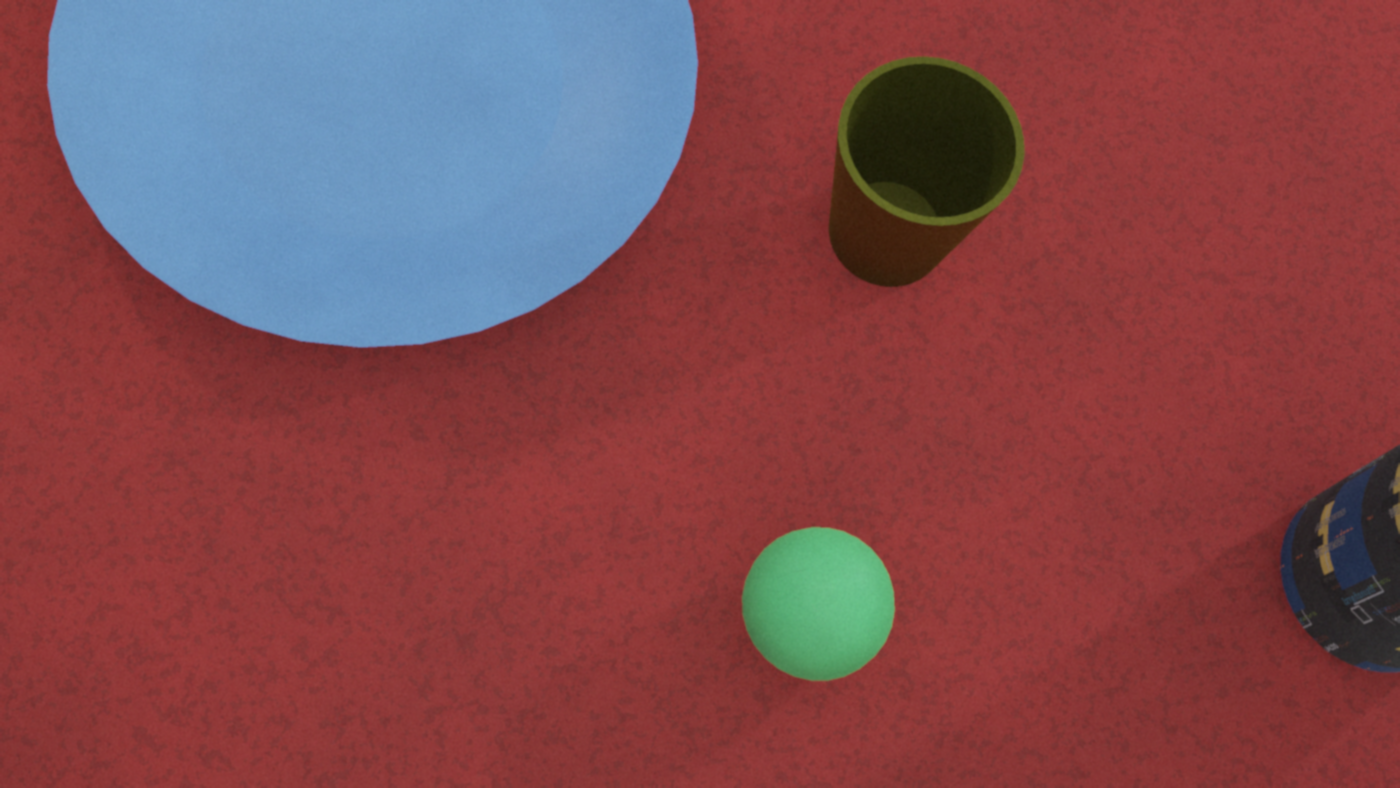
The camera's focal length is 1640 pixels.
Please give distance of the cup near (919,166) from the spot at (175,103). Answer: ~29.0 cm.
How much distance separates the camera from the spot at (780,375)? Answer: ~63.0 cm.
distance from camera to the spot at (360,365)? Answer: ~61.5 cm.
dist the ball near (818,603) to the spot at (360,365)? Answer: ~19.7 cm.
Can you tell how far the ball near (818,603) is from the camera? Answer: ~54.7 cm.
